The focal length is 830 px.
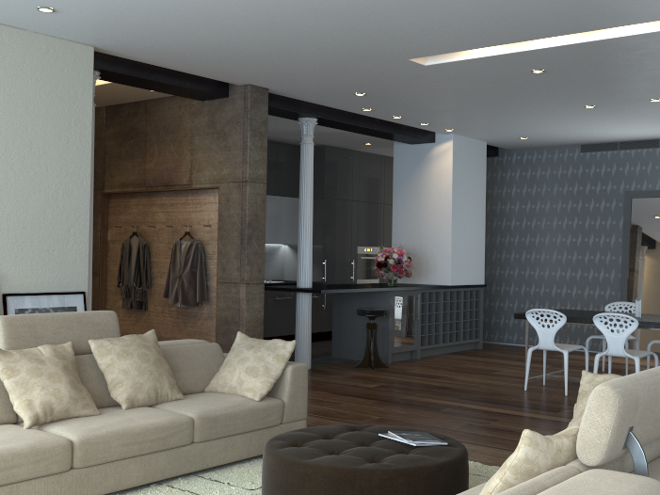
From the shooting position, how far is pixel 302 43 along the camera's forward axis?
6.63 m

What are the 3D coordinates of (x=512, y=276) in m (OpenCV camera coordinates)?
(2.79, 0.44, 12.65)

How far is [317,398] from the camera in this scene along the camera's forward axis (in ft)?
25.2

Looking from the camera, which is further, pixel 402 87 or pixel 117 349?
pixel 402 87

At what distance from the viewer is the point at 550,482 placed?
239cm

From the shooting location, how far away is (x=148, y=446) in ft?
15.1

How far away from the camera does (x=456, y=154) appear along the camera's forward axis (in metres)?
11.3

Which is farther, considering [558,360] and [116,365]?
[558,360]

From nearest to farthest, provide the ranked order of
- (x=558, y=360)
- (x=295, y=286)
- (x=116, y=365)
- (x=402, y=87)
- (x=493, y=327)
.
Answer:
(x=116, y=365)
(x=402, y=87)
(x=295, y=286)
(x=558, y=360)
(x=493, y=327)

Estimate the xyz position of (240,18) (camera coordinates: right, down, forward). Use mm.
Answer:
(-636, -1633, 5963)

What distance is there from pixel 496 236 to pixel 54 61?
7916 millimetres

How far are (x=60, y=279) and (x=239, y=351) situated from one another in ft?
6.19

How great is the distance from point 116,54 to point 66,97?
0.69m

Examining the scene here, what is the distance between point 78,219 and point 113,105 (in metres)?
3.22

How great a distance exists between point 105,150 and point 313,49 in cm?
387

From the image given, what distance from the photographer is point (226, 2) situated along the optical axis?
5.59 meters

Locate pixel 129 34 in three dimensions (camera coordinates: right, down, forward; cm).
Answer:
(-155, -165, 650)

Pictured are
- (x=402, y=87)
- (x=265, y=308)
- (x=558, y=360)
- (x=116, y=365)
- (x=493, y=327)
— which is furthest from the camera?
(x=493, y=327)

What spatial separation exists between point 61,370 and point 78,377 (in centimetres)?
17

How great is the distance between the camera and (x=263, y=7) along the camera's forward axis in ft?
18.7

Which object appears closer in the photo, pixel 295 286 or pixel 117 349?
pixel 117 349

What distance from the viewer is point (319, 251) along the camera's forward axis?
1273cm

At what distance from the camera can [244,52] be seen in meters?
6.97
